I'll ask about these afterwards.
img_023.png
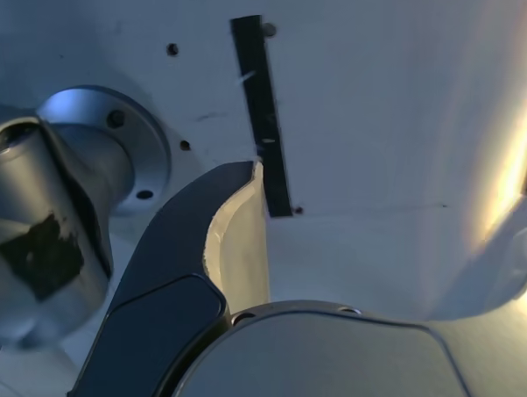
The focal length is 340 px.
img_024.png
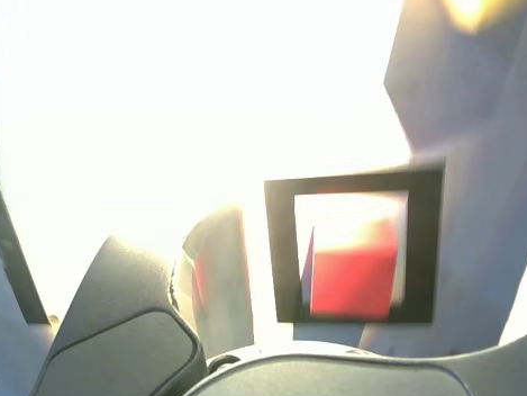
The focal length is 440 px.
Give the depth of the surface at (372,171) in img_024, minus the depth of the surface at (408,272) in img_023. -6.8 centimeters
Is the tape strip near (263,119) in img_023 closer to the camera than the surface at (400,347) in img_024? Yes
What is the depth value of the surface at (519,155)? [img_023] 24.3 centimeters
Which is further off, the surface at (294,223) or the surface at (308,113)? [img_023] The surface at (294,223)
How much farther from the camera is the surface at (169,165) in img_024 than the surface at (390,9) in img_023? 5.2 centimeters
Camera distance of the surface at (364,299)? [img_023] 33.1 centimeters
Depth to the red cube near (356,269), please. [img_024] 22.7 centimeters
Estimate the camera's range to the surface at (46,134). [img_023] 16.9 centimeters
